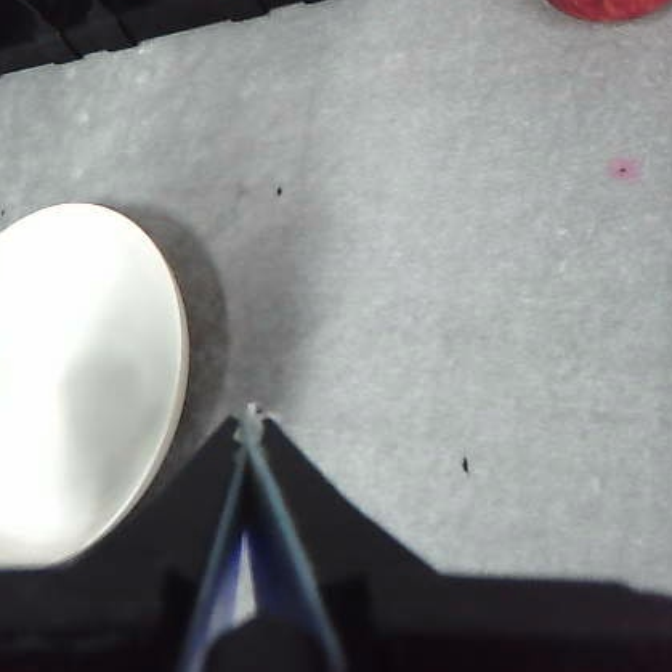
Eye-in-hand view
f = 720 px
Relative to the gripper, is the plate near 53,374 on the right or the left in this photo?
left
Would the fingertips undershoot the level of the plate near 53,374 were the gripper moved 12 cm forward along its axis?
yes
